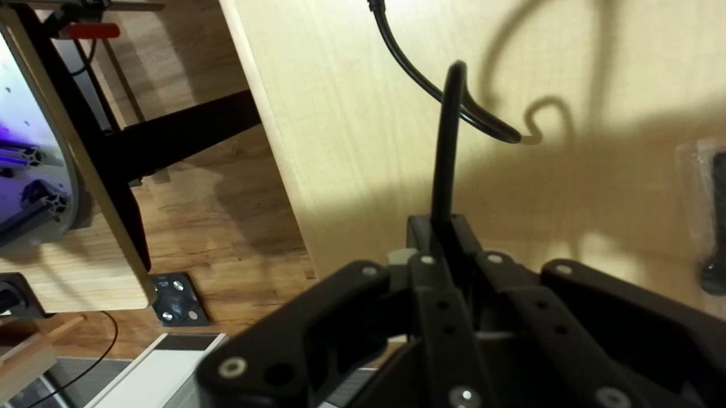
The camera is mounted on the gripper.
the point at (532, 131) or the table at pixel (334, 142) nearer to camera the point at (532, 131)
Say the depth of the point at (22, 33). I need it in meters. about 0.475 meters
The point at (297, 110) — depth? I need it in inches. about 17.3 inches
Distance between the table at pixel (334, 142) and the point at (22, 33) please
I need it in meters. about 0.383 meters
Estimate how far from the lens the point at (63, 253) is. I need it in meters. about 0.588 meters
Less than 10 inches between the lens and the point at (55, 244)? no
